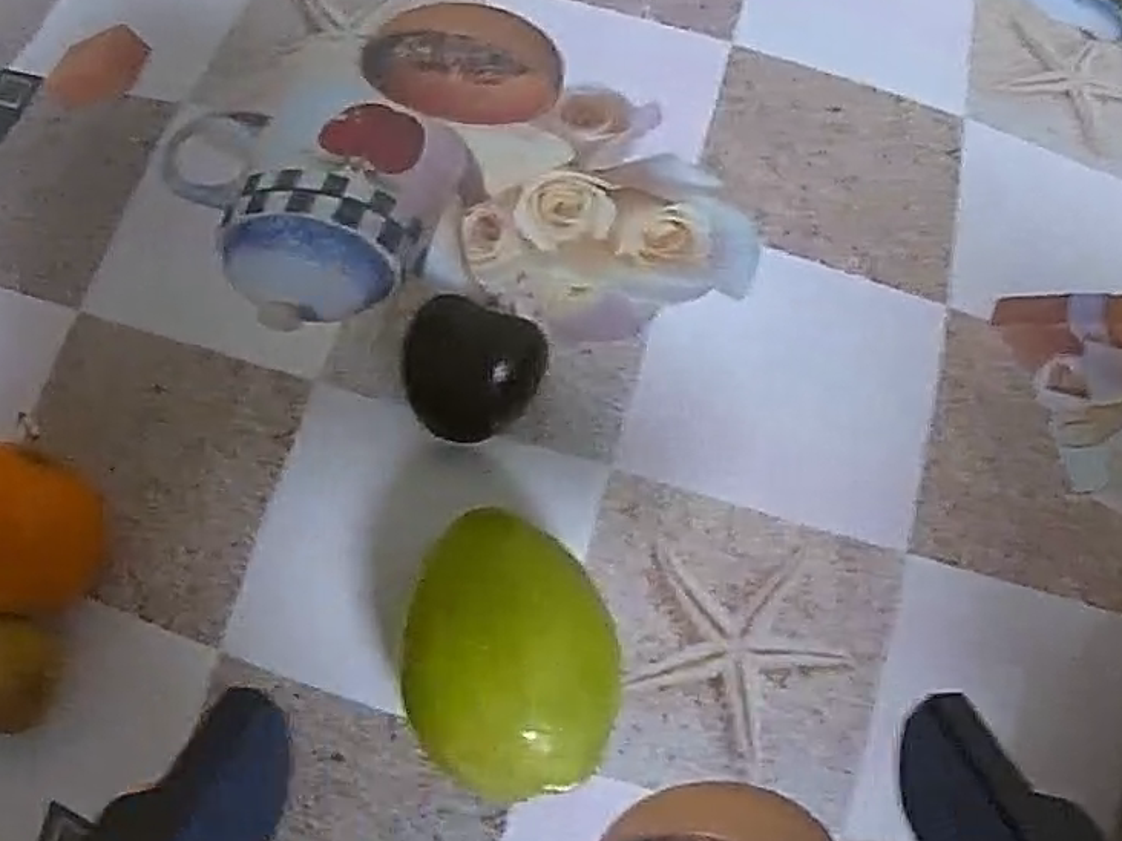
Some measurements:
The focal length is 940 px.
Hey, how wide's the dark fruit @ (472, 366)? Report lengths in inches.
1.1
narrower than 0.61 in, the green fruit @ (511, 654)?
nope
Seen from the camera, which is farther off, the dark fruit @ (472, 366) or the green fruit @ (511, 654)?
dark fruit
